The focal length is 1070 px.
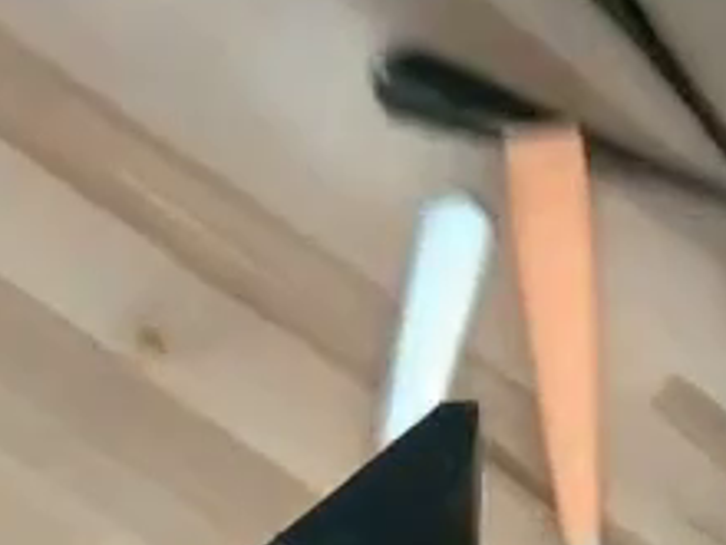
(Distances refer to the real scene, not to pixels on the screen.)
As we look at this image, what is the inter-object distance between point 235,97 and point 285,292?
1.95 inches

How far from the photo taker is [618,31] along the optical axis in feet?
0.797

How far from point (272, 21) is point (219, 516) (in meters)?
0.133

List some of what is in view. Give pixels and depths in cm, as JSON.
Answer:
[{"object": "orange fork", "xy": [559, 431], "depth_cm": 27.5}, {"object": "white fork", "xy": [430, 331], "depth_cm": 27.3}]

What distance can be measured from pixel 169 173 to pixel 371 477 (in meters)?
0.197

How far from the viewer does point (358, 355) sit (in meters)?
0.280

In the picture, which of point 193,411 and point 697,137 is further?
point 193,411

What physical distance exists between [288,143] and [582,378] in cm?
9.3

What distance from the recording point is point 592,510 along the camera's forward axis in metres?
0.280

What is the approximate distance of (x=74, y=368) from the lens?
0.971 ft

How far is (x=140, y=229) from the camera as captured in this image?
28.1 cm

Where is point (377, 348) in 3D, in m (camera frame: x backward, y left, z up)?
(-0.279, -0.005, -0.019)

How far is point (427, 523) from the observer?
3.05 inches

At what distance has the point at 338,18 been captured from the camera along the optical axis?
0.836ft

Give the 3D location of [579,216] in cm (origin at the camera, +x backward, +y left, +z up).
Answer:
(-25.7, -5.3, 1.4)

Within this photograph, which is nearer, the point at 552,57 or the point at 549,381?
the point at 552,57

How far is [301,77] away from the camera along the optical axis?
10.26 inches

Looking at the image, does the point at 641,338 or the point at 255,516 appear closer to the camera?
the point at 641,338
